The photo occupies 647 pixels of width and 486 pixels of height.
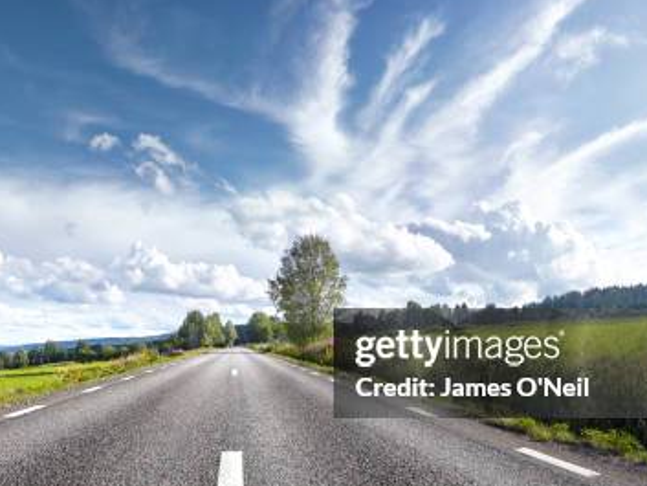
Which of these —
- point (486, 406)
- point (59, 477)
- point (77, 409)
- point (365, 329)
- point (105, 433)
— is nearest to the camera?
point (59, 477)

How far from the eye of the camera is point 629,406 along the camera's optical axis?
324 inches

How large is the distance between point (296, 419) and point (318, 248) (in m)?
36.3

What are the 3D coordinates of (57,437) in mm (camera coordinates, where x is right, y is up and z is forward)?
(-3368, -2485, 5802)

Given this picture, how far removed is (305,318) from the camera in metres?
42.5

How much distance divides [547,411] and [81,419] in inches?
306

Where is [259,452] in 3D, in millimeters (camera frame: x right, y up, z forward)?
(-722, -2311, 5401)

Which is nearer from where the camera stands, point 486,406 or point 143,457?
point 143,457

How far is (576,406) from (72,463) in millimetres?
8102

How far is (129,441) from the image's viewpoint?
224 inches

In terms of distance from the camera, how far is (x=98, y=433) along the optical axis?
20.0 ft

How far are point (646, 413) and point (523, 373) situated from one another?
3443 mm

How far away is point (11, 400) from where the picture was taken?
10694 mm

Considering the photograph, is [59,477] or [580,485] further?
[580,485]

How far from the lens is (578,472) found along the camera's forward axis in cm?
527

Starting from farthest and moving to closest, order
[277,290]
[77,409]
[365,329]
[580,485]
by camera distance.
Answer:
[277,290] → [365,329] → [77,409] → [580,485]

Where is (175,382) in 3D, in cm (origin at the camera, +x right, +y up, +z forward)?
(-454, -428, 1459)

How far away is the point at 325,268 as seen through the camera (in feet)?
143

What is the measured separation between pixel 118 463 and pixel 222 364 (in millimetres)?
23954

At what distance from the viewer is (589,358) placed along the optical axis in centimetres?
986

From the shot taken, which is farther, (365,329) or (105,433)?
(365,329)

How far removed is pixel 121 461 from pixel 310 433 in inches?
105

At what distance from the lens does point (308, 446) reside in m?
5.81
